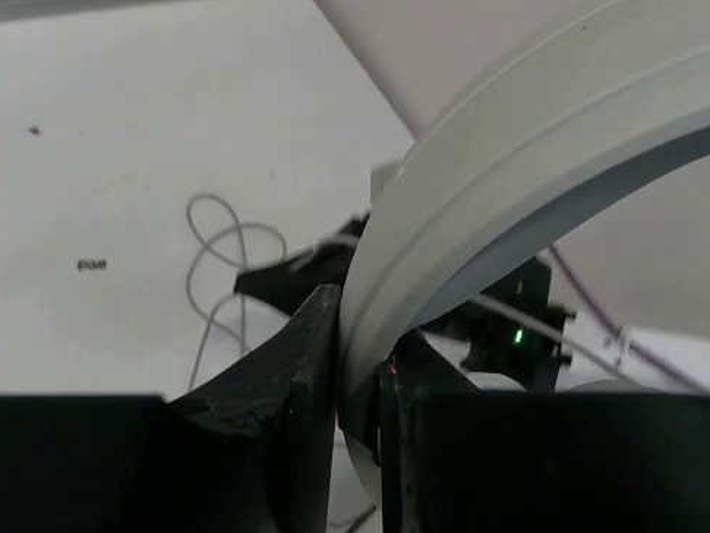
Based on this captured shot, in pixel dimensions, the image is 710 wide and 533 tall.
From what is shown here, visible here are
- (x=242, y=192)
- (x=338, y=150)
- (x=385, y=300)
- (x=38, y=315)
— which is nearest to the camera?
(x=385, y=300)

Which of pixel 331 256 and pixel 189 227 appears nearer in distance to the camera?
pixel 331 256

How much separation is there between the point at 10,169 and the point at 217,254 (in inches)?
9.02

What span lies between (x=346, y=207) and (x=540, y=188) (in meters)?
0.752

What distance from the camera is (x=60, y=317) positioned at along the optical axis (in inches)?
22.67

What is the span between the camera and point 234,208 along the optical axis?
727 mm

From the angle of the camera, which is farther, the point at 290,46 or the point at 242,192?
the point at 290,46

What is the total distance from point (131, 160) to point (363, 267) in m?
0.644

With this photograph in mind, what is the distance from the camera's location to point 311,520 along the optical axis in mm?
95

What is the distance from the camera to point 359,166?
869 millimetres

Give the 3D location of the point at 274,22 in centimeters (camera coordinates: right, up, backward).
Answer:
(-12.8, 39.0, -90.6)

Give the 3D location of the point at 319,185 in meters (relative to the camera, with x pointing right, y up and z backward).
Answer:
(-0.049, 0.116, -0.814)

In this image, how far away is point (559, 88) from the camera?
77 mm

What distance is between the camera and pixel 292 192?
2.565ft

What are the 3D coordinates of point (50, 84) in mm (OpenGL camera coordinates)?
(-352, 211, -668)

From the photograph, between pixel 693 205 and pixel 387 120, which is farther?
pixel 387 120

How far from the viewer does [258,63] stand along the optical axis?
85.0cm

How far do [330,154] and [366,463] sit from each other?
0.758 m

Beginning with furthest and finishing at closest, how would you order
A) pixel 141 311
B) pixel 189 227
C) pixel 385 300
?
pixel 189 227
pixel 141 311
pixel 385 300

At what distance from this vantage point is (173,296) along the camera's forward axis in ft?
2.104

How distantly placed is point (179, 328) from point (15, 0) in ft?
1.470

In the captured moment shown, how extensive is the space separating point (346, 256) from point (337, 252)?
0.043 feet

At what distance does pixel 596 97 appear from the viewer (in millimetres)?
72
